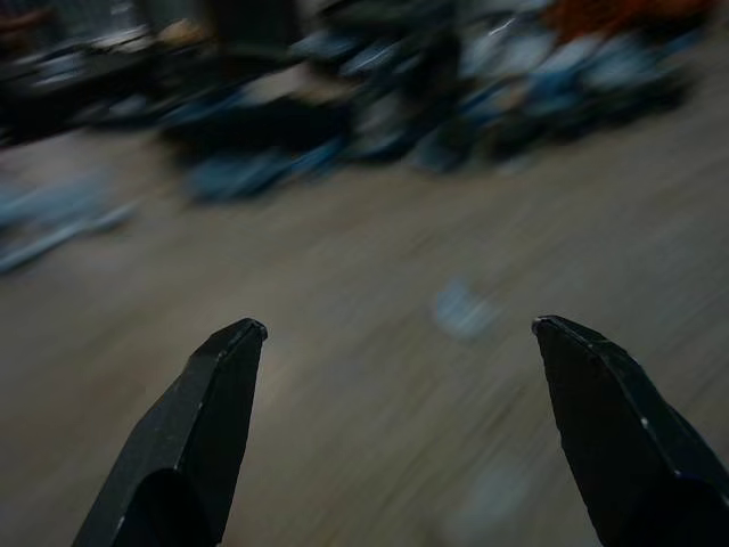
Please report the distance between the lens and the spot at pixel column 451, row 132.
(A) 40.8 cm
(B) 96.4 cm
(C) 62.7 cm
A
Estimate the camera's range to the table at column 342, row 342.
(A) 74.8 cm
(B) 42.2 cm
(C) 132.4 cm
(D) 23.9 cm
D
Depth order question: does the spot at pixel column 220, row 497 come after the spot at pixel column 196, row 97 going away from the camera?
(A) No
(B) Yes
A
Tell me the distance from the viewpoint to the spot at pixel column 579, row 354.
(A) 9.0 cm
(B) 2.0 cm
(C) 4.2 cm
(D) 0.9 cm
A
what depth is the spot at pixel column 375, row 260 at
(A) 29.0 cm
(B) 56.8 cm
A
